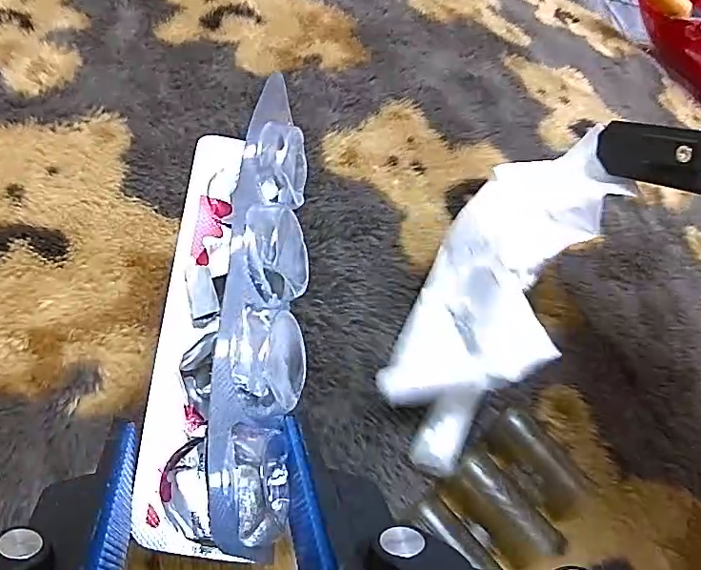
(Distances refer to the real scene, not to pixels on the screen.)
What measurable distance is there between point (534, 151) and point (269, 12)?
0.162 meters

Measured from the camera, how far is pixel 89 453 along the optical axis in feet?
0.472

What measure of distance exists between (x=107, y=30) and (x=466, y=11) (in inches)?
9.58

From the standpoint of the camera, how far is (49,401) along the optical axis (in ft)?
0.487

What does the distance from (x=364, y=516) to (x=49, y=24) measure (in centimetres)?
28.4

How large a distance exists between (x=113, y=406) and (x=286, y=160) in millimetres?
85

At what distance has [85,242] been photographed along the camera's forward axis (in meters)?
0.183

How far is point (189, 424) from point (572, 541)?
138mm

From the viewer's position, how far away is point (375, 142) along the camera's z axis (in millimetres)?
254

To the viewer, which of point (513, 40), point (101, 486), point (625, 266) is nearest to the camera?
point (101, 486)

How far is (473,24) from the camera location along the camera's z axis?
363 millimetres

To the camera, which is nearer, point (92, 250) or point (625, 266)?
point (92, 250)

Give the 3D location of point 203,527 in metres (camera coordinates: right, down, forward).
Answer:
(-0.024, 0.043, 0.095)

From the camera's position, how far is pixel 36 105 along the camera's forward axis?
21.5 centimetres

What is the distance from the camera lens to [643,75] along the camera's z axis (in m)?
0.413

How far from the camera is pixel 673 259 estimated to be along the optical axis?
0.272 metres

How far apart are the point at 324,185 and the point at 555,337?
0.355 feet

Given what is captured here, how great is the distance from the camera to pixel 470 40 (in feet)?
1.130

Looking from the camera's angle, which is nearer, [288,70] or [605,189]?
[605,189]

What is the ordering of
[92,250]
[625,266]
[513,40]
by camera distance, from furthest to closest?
[513,40] → [625,266] → [92,250]

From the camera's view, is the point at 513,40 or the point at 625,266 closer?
the point at 625,266

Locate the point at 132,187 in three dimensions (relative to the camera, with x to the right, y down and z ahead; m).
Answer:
(-0.079, -0.036, 0.203)

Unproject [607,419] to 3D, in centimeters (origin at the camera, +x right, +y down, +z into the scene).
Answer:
(9.8, 4.9, 20.1)
